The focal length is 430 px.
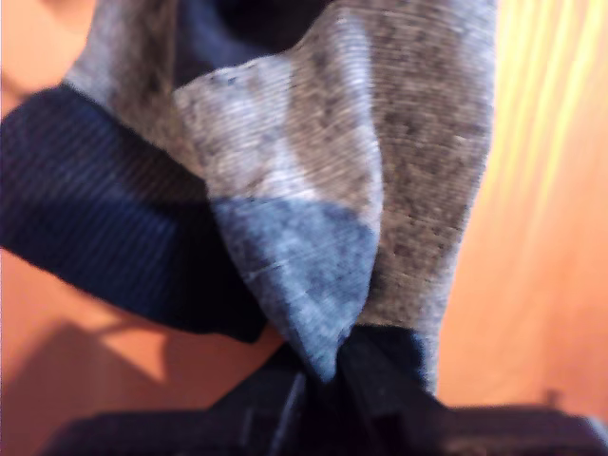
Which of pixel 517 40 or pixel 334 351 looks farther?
pixel 517 40

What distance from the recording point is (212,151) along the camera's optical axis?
0.10m

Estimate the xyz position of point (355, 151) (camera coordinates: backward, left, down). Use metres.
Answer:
(-0.100, -0.009, -0.020)

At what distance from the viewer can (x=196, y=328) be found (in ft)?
0.39

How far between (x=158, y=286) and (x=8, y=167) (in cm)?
4.2

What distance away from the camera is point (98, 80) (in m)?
0.10

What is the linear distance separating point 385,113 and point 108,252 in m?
0.07

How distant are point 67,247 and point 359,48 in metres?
0.08

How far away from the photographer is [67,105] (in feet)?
0.33

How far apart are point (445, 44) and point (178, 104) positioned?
0.06 m

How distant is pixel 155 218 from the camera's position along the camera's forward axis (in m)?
0.10

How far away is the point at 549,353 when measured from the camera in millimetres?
143

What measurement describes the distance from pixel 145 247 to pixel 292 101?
0.165ft

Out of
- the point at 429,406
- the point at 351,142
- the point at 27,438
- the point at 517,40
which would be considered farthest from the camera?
the point at 27,438

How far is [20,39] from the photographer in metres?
0.11

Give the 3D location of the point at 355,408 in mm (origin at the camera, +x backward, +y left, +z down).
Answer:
(-86, -8, 34)

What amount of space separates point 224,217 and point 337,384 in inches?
1.80

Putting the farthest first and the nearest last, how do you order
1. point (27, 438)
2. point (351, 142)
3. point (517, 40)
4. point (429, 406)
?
point (27, 438)
point (517, 40)
point (351, 142)
point (429, 406)

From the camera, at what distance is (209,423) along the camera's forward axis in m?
0.06

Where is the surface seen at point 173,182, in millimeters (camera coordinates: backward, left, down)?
(-107, 35, -13)

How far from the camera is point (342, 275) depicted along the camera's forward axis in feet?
0.33

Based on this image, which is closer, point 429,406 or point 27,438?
point 429,406

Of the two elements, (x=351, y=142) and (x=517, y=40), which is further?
(x=517, y=40)
